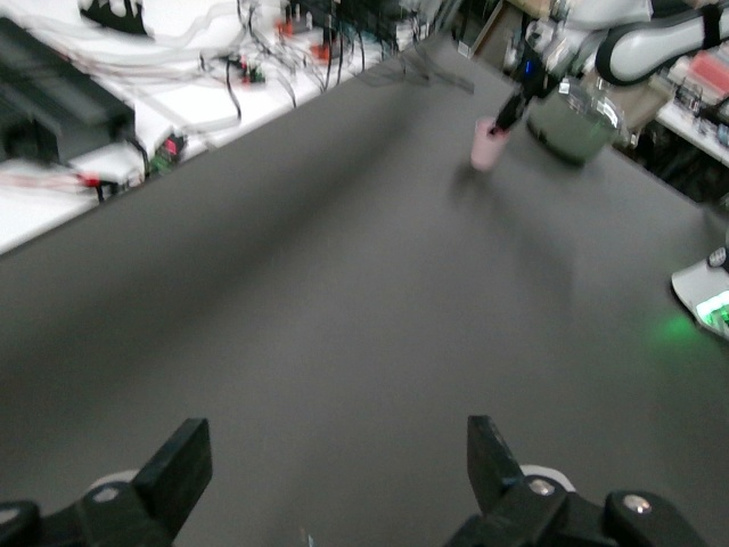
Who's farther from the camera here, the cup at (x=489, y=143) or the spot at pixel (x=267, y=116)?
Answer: The cup at (x=489, y=143)
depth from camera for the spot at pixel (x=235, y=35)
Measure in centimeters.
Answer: 98.2 cm
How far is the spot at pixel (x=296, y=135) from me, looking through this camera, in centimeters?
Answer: 82.8 cm
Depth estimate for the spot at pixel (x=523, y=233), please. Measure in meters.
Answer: 0.933 m
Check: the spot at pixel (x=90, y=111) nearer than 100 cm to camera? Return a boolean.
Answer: True
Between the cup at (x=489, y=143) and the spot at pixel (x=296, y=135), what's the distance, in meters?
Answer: 0.432 m
